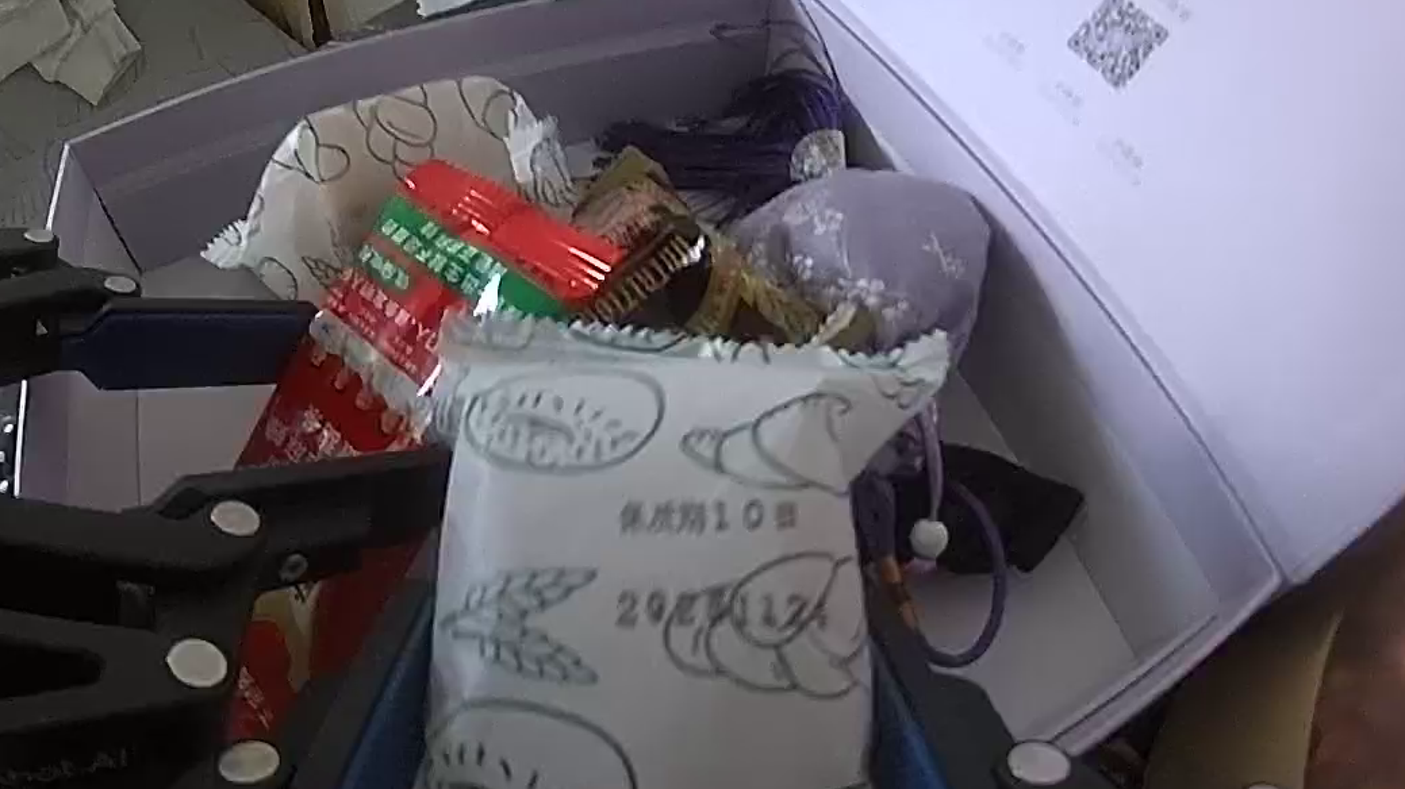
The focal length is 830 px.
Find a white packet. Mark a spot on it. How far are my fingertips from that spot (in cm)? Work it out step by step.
Where the fingertips would meet: pixel (645, 610), depth ≈ 12.9 cm
White packet: pixel (647, 693), depth ≈ 7.8 cm
Forward = object depth - fingertip depth = 7.8 - 12.9 = -5.1 cm
Right of the fingertips ≈ 0.0 cm
Down from the fingertips ≈ -0.6 cm
Total distance = √(forward² + right² + down²) = √((-5.1)² + 0.0² + (-0.6)²) = 5.1 cm
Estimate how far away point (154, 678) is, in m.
0.077
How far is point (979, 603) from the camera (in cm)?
17.4
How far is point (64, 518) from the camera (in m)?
0.087
